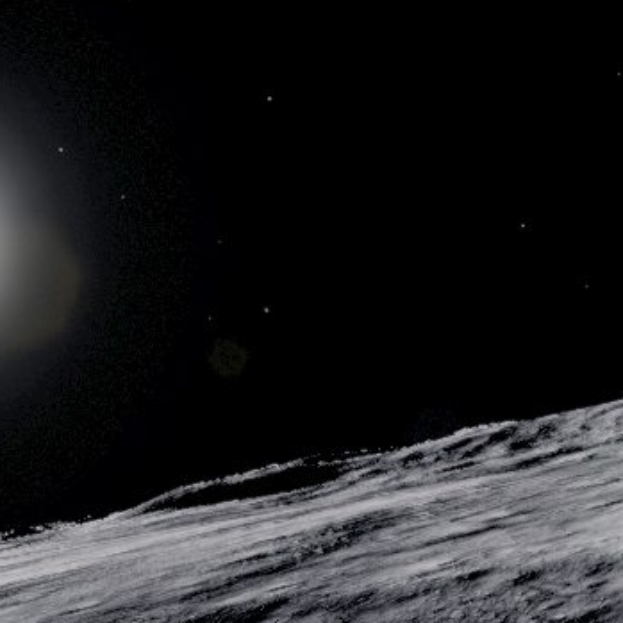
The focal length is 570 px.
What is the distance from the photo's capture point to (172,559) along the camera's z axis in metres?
21.1

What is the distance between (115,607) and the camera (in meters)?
14.1

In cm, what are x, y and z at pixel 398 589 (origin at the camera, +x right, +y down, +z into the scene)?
(165, 532, 1001)

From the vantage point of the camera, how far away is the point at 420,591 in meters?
9.67

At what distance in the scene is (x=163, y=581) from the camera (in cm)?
1666

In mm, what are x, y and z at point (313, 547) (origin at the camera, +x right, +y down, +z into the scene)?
(74, 7665, 17190)

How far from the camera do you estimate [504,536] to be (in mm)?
12495

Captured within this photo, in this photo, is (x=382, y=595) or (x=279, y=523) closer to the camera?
(x=382, y=595)

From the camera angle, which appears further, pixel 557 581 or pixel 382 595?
pixel 382 595

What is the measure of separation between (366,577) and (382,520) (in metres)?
8.86

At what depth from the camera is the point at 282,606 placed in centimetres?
1066

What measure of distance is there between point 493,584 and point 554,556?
1.44 metres

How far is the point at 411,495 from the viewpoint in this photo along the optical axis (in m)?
31.2

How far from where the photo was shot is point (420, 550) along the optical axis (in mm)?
12993

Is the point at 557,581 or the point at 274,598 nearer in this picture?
the point at 557,581

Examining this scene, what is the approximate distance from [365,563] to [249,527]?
63.9 ft

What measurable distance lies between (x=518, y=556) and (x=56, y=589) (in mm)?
16908

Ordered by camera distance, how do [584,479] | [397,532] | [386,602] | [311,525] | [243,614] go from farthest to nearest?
[311,525] > [584,479] > [397,532] > [243,614] > [386,602]

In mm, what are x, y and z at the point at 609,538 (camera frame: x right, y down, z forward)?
(5620, 4371, 10144)

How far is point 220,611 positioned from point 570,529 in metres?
7.69

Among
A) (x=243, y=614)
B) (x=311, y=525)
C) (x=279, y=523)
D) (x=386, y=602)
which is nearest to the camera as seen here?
(x=386, y=602)

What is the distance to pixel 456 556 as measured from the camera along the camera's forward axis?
457 inches

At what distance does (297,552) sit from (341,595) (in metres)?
6.72
